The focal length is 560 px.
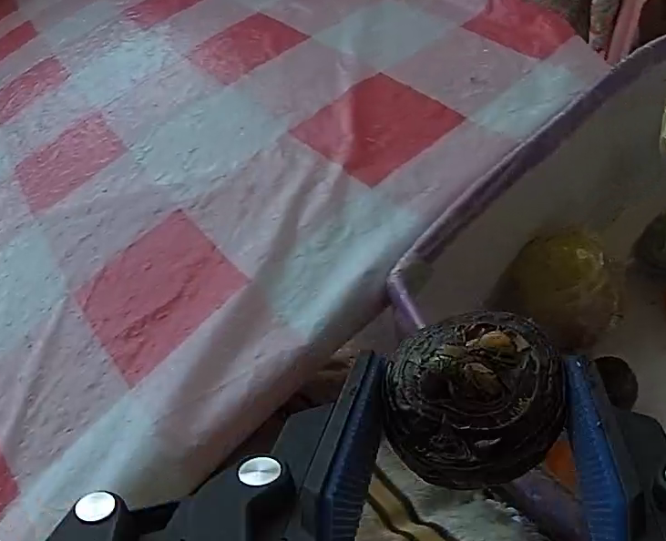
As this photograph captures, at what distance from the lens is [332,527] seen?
2.99 inches

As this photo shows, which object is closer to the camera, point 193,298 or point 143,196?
point 193,298

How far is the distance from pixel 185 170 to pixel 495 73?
148 mm

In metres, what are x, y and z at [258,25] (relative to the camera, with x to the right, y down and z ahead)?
(-0.050, -0.140, 0.306)

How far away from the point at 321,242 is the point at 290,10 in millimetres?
182

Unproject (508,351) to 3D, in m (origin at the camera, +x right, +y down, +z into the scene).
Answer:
(0.035, 0.017, 0.110)

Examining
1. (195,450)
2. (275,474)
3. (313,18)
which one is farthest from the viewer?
(313,18)

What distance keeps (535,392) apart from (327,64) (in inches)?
8.33

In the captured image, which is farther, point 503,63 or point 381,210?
point 503,63

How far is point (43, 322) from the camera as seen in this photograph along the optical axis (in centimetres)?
20.2

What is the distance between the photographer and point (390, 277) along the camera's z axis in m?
0.177

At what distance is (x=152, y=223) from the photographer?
22.2 cm

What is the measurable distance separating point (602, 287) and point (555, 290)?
0.078 feet

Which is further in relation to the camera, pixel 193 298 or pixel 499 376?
pixel 193 298

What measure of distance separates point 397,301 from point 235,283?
0.193 feet

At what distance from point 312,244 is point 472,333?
3.75 inches

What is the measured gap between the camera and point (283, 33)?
0.294 m

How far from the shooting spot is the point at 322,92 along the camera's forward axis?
25.4cm

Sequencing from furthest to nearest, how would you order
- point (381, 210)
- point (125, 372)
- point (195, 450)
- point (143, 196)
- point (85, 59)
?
point (85, 59) → point (143, 196) → point (381, 210) → point (125, 372) → point (195, 450)

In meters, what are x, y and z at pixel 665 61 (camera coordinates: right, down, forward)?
(0.176, -0.114, 0.250)

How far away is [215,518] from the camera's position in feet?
0.242

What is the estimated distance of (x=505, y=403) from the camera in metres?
0.103

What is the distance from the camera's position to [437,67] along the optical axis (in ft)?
0.826
